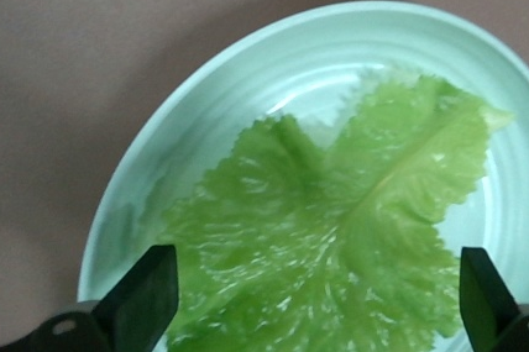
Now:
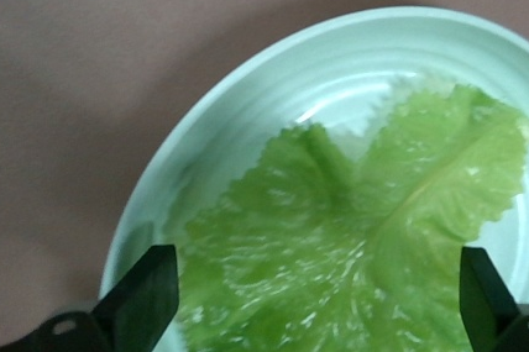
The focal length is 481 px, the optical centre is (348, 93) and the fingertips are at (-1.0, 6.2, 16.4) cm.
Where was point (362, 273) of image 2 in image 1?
[335, 257]
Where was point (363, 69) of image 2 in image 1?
[332, 62]
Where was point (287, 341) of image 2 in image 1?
[264, 324]
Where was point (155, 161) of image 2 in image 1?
[130, 151]
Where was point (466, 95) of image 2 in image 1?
[431, 85]
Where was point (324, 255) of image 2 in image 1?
[298, 241]
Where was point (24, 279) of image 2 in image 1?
[3, 267]
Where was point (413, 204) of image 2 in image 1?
[382, 190]
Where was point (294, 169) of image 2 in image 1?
[267, 159]
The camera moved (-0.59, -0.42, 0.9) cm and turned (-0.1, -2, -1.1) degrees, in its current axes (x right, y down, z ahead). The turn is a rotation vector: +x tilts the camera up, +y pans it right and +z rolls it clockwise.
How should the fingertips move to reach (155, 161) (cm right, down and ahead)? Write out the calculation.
Same point in image 1: (130, 151)
Lens distortion: small
Without the rotation = (130, 151) rotated by (0.1, 2, 1.1) degrees = (149, 145)
Disparity in y = 145 - 161 = -16 px
Pixels from centre = 145 - 93 = 52 px
Depth = (focal length × move down - pixels from centre × move ahead) / disparity = (481 × (-0.42) - 52 × 0.9) / (-16) = (-202.02 - 46.8) / (-16) = -248.82 / (-16) = 15.6 cm
Right of the camera = (x - centre x) × depth / focal length = (155 - 348) × 15.6 / 481 = -6.3 cm
Down from the camera = (y - centre y) × depth / focal length = (161 - 93) × 15.6 / 481 = 2.2 cm
From the fingertips = (right, down, depth) - fingertips = (-6.3, 2.2, 15.6) - (-1.0, 6.2, 16.4) = (-5.3, -4.0, -0.8) cm
If I closed now, would that point be between the fingertips? no
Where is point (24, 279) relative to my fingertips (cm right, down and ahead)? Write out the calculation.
Same point in image 1: (3, 267)
Lens distortion: small
Without the rotation = (3, 267) rotated by (0.1, 2, 1.1) degrees = (25, 256)
Disparity in y = 256 - 279 = -23 px
Pixels from centre = 256 - 93 = 163 px
Depth = (focal length × move down - pixels from centre × move ahead) / disparity = (481 × (-0.42) - 163 × 0.9) / (-23) = (-202.02 - 146.7) / (-23) = -348.72 / (-23) = 15.2 cm
Right of the camera ≈ -10.4 cm
Down from the camera ≈ 6.0 cm
From the fingertips = (right, down, depth) - fingertips = (-10.4, 6.0, 15.2) - (-1.0, 6.2, 16.4) = (-9.4, -0.2, -1.2) cm
If I closed now, would that point be between the fingertips? no
